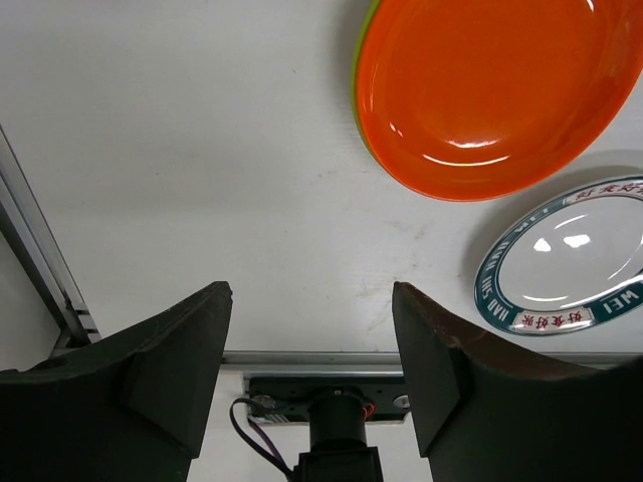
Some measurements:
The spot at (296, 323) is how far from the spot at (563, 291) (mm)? About 252 mm apart.
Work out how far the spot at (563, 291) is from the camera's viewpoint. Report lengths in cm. It's about 36.4 cm away.
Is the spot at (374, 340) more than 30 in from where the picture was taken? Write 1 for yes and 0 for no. 0
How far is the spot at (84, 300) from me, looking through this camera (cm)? I'd say 34.6 cm.
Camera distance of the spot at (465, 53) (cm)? It's roughly 21.1 cm from the lens.
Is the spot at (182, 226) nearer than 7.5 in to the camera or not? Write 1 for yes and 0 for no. 0
